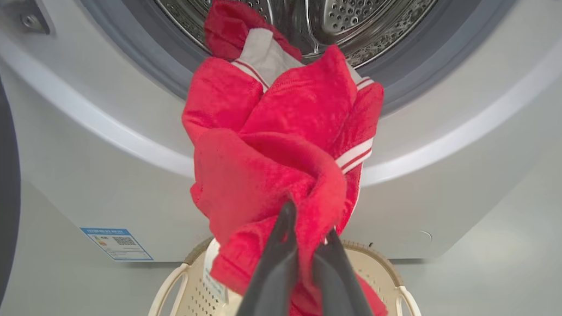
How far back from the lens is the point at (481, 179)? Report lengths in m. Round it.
Roughly 0.28 m.
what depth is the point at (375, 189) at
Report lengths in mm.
Roughly 300 mm.
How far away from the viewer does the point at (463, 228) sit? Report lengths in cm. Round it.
Roughly 37 cm.
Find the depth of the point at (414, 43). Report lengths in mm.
Roughly 242 mm.
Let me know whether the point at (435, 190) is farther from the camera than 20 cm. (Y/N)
Y.
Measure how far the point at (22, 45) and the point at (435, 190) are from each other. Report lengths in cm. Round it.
Roughly 41 cm.
